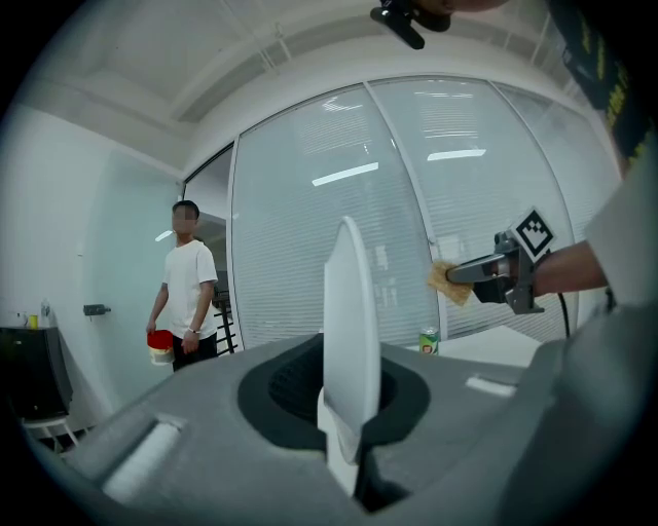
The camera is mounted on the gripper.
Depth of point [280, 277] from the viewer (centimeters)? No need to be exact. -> 79 centimeters
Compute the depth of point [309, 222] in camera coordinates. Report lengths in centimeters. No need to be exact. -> 77 centimeters
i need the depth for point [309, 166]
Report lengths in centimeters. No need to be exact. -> 79 centimeters
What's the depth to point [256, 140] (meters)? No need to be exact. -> 0.96 meters
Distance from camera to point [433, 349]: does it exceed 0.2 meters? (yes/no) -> Yes
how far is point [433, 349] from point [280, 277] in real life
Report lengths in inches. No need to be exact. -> 29 inches
